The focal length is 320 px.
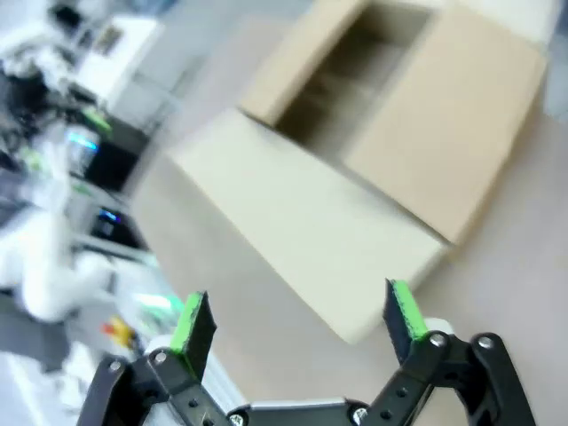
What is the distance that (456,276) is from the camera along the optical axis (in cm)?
34.1

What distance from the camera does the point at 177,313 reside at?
0.781 meters

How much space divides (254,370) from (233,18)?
8.840ft

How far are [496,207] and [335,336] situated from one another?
0.265 m

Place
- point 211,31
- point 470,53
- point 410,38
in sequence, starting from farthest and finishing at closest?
point 211,31, point 410,38, point 470,53

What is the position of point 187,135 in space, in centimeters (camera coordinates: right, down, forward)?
(-22.8, -20.1, 72.1)

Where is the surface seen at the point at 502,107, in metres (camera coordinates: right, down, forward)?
(0.214, -0.110, 0.251)

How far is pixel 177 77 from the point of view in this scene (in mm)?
2480

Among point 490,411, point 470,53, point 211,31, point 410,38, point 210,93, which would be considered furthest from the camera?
point 211,31

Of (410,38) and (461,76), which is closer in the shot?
(461,76)

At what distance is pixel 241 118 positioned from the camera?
446 mm

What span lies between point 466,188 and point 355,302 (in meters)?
0.145

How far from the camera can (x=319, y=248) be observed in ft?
1.010

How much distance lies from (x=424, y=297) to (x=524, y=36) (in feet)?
1.102

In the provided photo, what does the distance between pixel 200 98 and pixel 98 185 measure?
47.22 inches

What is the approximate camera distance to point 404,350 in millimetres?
109

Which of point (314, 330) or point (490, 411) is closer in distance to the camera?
point (490, 411)

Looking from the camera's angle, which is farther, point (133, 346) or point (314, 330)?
point (133, 346)

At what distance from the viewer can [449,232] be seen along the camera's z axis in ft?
0.855

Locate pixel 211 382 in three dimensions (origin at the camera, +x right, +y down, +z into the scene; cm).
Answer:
(-16.3, 36.3, 65.0)

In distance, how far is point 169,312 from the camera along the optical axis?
2.558 feet

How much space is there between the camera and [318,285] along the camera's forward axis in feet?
0.942

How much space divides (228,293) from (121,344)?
56.7 centimetres
